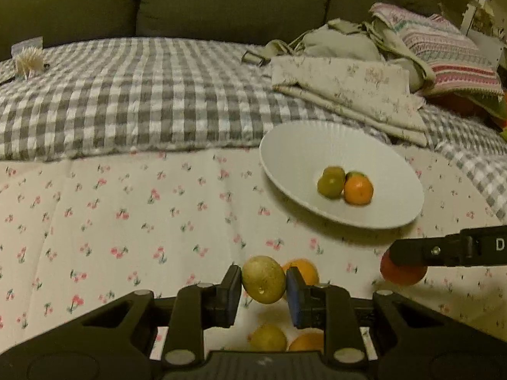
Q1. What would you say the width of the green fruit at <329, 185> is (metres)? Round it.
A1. Best guess: 0.03 metres.

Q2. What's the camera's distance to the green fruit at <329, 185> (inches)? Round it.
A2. The depth is 13 inches.

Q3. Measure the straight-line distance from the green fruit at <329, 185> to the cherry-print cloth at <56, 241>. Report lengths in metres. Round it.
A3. It comes to 0.30 metres.

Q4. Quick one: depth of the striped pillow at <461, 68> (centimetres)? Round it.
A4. Around 52 centimetres.

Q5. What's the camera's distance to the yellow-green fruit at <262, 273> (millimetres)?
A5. Approximately 145 millimetres.

